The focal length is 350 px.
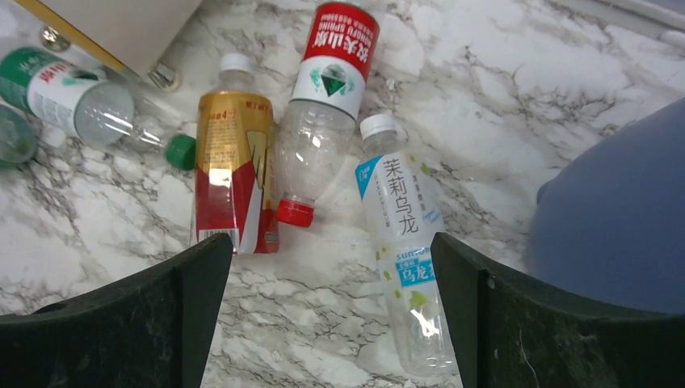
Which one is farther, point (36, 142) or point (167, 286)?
point (36, 142)

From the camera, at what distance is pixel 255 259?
0.337 metres

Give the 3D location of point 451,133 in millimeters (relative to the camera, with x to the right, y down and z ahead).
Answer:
(103, -60, 337)

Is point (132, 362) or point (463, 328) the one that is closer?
point (132, 362)

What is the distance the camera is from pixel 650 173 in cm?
16.2

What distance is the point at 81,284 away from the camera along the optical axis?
0.348 meters

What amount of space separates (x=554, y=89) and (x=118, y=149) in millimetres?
443

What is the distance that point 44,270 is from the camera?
35.3 centimetres

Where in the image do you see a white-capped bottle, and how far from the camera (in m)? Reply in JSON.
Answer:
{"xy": [401, 243], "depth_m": 0.267}

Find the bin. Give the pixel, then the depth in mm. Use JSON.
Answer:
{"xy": [622, 210], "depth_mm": 174}

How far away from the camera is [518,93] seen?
336mm

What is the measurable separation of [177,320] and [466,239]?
274mm

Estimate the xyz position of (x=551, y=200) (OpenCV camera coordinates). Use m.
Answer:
(0.158, 0.003, 0.267)

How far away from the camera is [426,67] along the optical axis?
34.7 centimetres

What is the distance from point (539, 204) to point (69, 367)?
31.6 cm

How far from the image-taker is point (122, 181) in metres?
0.358

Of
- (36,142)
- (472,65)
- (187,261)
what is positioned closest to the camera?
(187,261)

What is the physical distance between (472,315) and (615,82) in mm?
348

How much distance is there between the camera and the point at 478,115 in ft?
1.104
